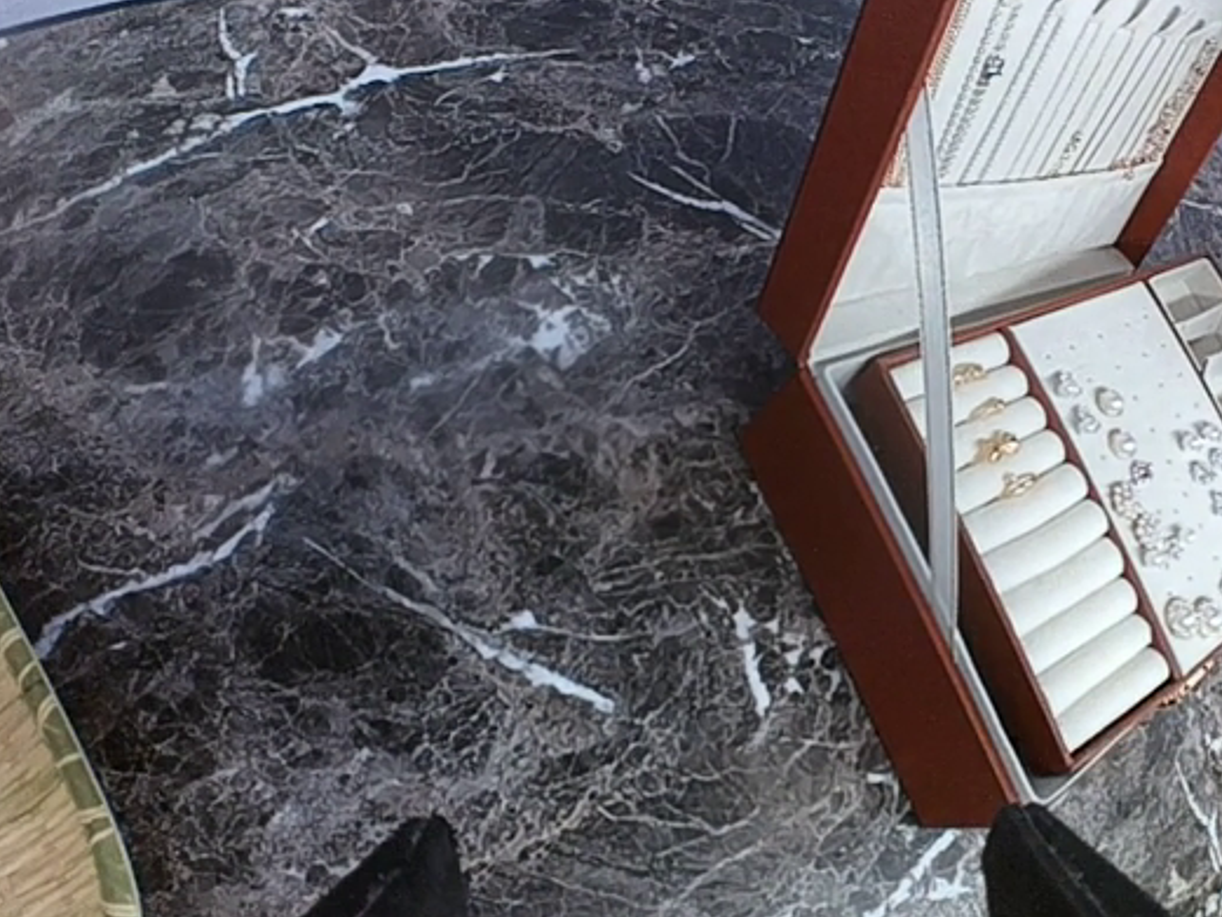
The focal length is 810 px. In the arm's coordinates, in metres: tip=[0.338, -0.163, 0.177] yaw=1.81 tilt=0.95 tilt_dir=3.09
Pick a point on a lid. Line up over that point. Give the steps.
Lid: at (1087, 41)
Spot straight below the gripper: (532, 829)
Offset right in the image: about 0.137 m
Offset up in the image: about 0.233 m
Image right, in the arm's axes = (cos(yaw), sin(yaw)) = (cos(1.81), sin(1.81)) = (-0.237, 0.972)
Image up, in the arm's axes = (-sin(yaw), cos(yaw)) = (-0.972, -0.237)
Move = offset right * image right + offset up * image up = 0.137 * (-0.237, 0.972) + 0.233 * (-0.972, -0.237) = (-0.259, 0.078) m
Target = tip + move = (0.338, -0.163) + (-0.259, 0.078) = (0.079, -0.085) m
Length of the move = sqrt((-0.259)^2 + 0.078^2) = 0.270 m
Lined up before moving (within 0.02 m)? 0.270 >= 0.02, so no
